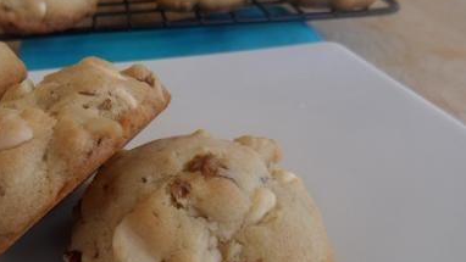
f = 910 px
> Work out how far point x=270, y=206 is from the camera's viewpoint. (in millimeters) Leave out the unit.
206
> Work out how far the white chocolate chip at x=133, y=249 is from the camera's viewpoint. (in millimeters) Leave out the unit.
199
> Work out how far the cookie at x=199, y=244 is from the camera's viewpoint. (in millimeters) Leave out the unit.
199
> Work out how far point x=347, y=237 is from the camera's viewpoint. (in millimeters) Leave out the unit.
230
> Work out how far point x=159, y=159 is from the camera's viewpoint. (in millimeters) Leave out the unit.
215
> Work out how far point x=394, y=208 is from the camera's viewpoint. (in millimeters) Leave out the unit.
237
